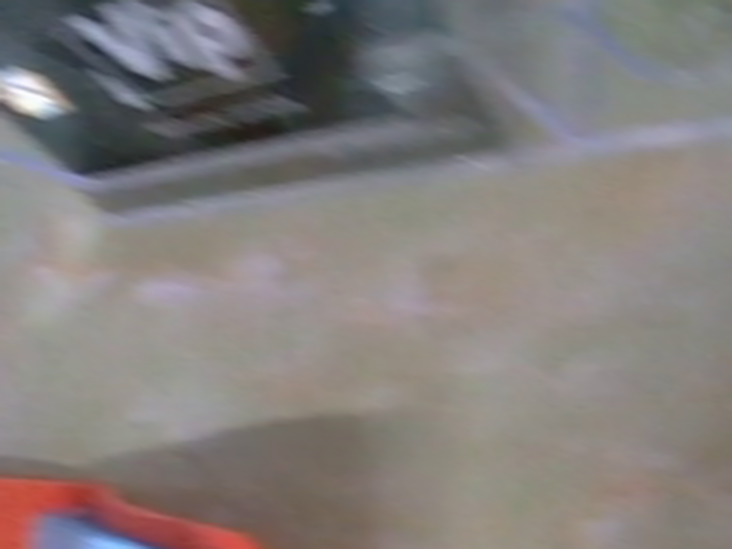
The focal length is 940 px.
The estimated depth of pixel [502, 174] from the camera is 13.2 centimetres.
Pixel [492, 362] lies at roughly 12.9 centimetres from the camera.
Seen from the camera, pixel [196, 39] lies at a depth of 13.1 centimetres.
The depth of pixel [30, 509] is 18.6 centimetres.
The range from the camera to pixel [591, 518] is 11.8 centimetres.
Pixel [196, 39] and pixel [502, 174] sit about 4.6 centimetres from each other.
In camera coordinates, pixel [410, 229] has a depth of 14.0 centimetres.
